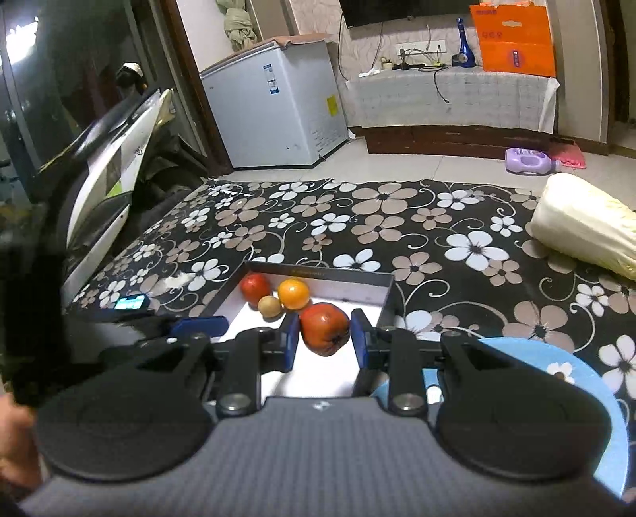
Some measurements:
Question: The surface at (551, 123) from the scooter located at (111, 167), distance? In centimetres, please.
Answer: About 201.3 cm apart.

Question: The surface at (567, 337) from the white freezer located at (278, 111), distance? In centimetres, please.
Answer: About 185.9 cm apart.

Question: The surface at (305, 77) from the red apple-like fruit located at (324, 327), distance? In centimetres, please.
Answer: About 188.8 cm apart.

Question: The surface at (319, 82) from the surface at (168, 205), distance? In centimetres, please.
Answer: About 129.8 cm apart.

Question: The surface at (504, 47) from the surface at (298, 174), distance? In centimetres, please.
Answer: About 145.9 cm apart.

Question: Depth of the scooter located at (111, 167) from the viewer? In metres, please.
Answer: I'd estimate 0.879 m.

